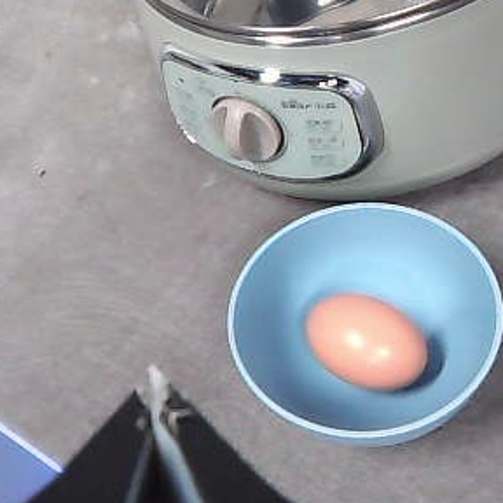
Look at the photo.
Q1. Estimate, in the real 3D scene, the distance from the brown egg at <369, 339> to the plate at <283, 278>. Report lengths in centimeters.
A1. Just about 5.6 centimeters.

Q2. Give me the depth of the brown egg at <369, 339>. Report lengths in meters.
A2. 0.366 meters.

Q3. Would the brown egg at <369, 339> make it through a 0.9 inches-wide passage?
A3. no

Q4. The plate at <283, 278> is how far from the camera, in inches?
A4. That's 15.8 inches.

